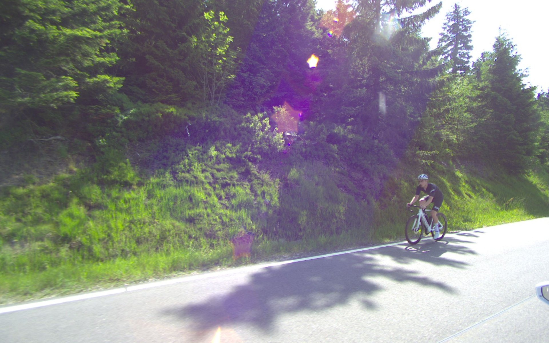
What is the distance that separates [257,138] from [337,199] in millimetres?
3533

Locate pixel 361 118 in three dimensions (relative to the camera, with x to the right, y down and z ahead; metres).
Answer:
(5.07, -3.15, 16.83)

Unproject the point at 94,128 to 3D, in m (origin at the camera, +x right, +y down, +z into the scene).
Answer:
(-5.08, -1.20, 7.83)

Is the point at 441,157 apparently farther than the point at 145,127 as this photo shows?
Yes

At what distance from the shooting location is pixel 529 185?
63.0ft

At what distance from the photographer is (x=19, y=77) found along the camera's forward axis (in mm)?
5685

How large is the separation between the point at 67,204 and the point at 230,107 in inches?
300

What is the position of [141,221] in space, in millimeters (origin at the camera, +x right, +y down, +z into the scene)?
(-3034, 1044, 6328)

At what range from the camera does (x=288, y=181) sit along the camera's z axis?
927cm

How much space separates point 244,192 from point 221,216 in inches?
49.2

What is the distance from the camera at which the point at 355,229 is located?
777 centimetres

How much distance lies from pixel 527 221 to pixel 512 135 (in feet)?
36.6

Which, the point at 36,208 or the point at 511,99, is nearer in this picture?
the point at 36,208

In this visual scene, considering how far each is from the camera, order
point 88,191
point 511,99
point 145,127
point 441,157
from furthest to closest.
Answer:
point 511,99 > point 441,157 > point 145,127 > point 88,191

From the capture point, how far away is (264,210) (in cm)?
796

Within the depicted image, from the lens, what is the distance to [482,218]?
1057 centimetres

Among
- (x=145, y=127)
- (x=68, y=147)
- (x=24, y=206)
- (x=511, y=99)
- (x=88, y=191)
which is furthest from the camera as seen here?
(x=511, y=99)

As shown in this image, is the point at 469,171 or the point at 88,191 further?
the point at 469,171

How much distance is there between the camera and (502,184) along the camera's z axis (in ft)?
58.0

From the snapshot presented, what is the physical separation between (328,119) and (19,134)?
13.8 meters

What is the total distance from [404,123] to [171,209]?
38.5ft

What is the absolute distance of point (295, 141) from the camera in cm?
1085

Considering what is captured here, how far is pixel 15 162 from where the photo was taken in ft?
21.0
